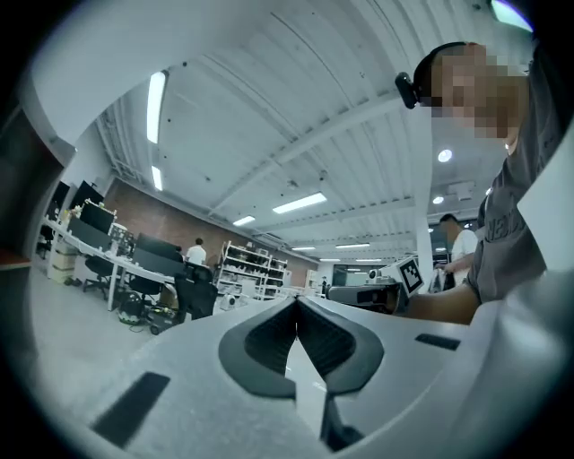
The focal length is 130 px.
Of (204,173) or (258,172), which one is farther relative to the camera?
(204,173)

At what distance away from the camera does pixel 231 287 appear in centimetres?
429.5

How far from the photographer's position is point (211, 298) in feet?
3.51

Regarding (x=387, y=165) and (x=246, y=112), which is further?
(x=387, y=165)

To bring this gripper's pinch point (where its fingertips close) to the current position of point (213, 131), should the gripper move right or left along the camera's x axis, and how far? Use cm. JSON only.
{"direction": "left", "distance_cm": 115.6}

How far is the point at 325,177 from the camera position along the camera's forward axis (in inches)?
87.79

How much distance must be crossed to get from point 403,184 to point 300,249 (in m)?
3.77

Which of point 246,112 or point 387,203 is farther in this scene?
point 387,203

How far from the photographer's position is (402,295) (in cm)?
19.8

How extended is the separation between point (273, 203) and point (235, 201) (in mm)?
1116

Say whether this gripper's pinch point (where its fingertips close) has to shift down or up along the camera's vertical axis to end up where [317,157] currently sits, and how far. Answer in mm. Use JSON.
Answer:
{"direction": "up", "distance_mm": 1104}

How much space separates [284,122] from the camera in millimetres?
1427

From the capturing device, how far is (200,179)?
281.5 cm

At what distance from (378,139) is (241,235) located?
5293 mm

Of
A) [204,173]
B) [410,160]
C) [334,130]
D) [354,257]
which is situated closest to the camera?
[334,130]

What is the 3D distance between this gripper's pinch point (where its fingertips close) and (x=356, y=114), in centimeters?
163.8

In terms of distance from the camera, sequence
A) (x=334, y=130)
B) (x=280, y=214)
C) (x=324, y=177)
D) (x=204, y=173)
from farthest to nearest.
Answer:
1. (x=280, y=214)
2. (x=204, y=173)
3. (x=324, y=177)
4. (x=334, y=130)

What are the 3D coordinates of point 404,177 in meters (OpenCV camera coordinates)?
(1.848, -0.860, 1.732)

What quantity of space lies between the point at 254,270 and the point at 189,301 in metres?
3.97

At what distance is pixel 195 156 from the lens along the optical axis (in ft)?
6.89

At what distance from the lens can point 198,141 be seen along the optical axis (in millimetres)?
1767

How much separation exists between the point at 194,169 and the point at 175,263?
2067 millimetres

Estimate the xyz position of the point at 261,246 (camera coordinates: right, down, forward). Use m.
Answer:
(-1.121, 0.620, 5.086)

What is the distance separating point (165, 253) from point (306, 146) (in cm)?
247.7

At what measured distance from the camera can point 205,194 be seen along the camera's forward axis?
3.48 meters

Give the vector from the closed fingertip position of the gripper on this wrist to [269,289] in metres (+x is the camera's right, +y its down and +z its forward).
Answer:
(-0.900, 2.436, 5.273)

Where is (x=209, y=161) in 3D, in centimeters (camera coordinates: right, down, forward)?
(-156.8, -131.7, 222.4)
